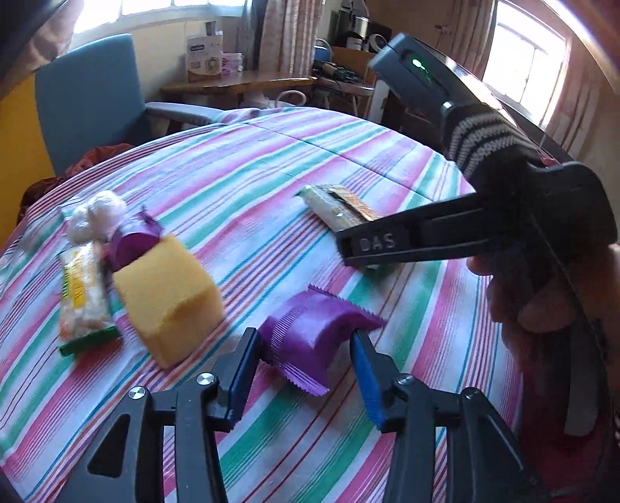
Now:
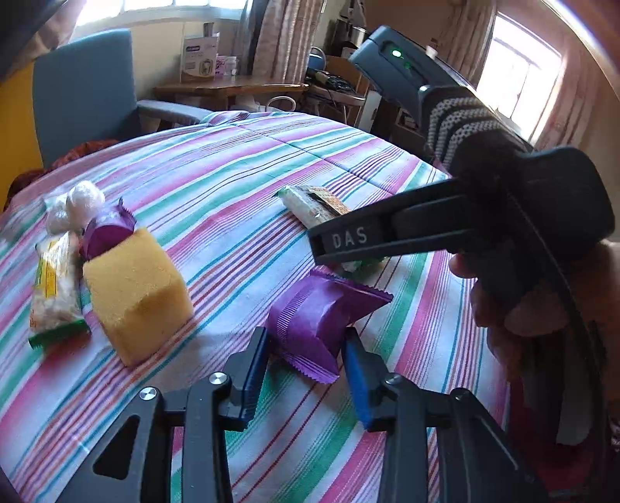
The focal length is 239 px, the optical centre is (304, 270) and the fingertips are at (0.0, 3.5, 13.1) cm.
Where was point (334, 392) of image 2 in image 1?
[353, 395]
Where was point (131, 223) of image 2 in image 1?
[157, 230]
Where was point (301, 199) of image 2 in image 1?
[322, 198]
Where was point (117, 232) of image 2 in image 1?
[144, 240]
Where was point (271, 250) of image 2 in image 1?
[296, 250]
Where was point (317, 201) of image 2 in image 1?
[338, 200]
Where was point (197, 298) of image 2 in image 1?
[228, 300]
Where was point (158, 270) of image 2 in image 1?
[190, 275]
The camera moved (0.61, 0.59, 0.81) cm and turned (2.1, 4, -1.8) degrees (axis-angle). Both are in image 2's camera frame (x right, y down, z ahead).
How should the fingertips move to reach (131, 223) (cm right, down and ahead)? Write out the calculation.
Match in image 1: (157, 230)
Lens distortion: too large to triangulate
Depth: about 13.2 cm
Right of the camera: about -12.1 cm
Down from the camera: about -3.3 cm
Offset = (right, down, depth) - fingertips = (-12.1, -3.3, 13.2) - (0.0, 3.5, 13.1) = (-12.1, -6.8, 0.1) cm
Between the fingers? no
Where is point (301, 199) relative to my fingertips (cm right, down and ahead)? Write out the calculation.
Match in image 1: (322, 198)
Lens distortion: small
Corrected for the turn = (322, 198) rotated by (-2.1, -4, 1.8) degrees = (307, 208)
Parallax in y = 208 - 199 = 9 px, too small to triangulate
Depth: about 19.0 cm
Right of the camera: about -0.3 cm
Down from the camera: about -5.9 cm
Offset = (right, down, depth) - fingertips = (-0.3, -5.9, 19.0) - (0.0, 3.5, 13.1) = (-0.3, -9.4, 5.9) cm
Between the fingers? no
